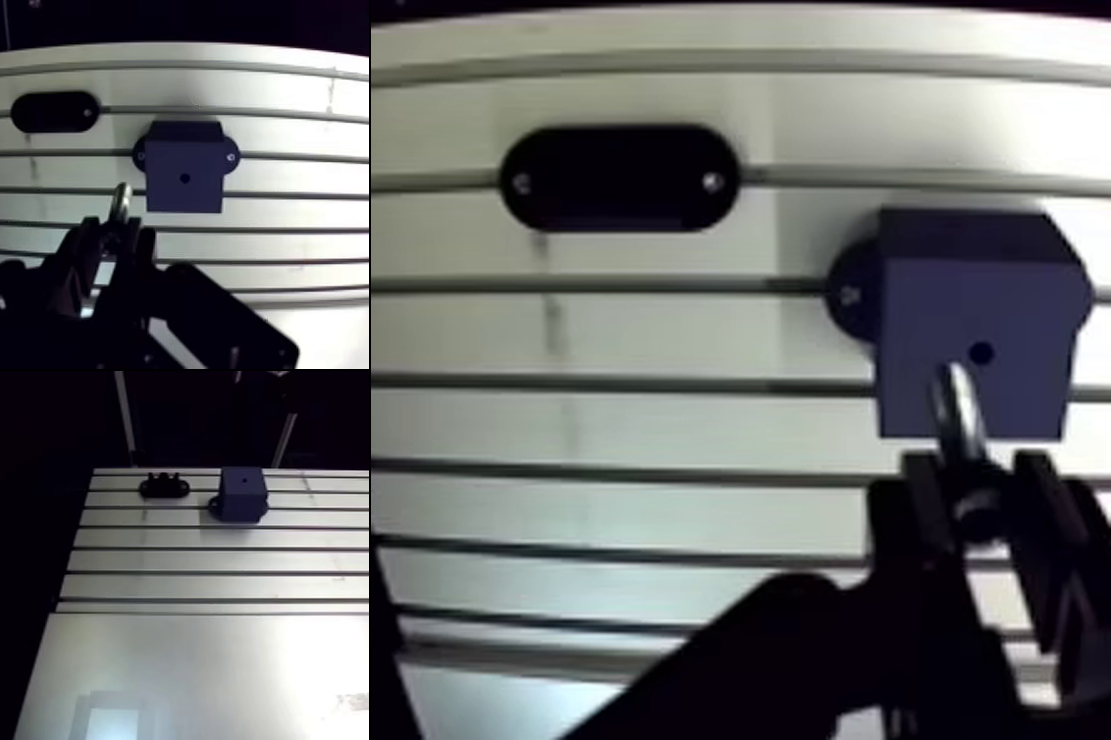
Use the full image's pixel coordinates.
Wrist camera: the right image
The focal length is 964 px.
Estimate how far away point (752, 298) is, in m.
0.426
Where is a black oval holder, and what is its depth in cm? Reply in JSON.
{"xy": [620, 176], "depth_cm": 39.0}
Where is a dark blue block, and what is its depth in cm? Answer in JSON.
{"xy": [984, 316], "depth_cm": 35.0}
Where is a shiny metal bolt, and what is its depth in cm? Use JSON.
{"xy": [962, 408], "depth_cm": 19.4}
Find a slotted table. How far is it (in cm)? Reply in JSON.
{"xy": [576, 428], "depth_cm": 45.8}
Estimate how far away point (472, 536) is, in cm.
49.0
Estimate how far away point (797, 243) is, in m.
0.413
